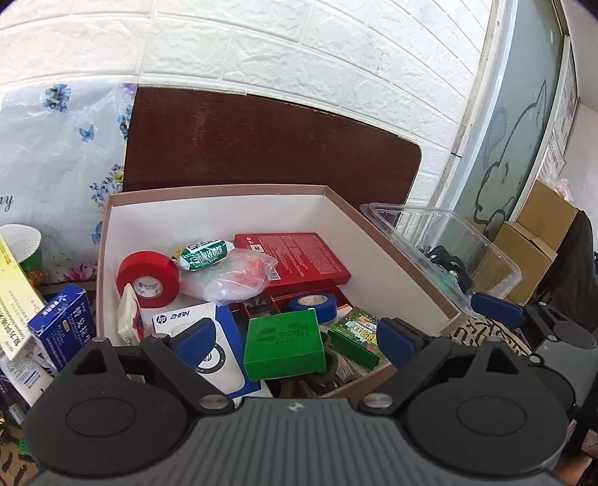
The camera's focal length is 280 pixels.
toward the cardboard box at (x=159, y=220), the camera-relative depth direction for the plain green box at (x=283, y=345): farther
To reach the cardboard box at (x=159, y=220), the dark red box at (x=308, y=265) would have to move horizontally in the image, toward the left.
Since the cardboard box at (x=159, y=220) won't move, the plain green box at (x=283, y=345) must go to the left in the image to meet it.
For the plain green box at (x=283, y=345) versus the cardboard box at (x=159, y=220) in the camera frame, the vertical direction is down.
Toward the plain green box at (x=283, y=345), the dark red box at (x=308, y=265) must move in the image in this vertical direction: down.
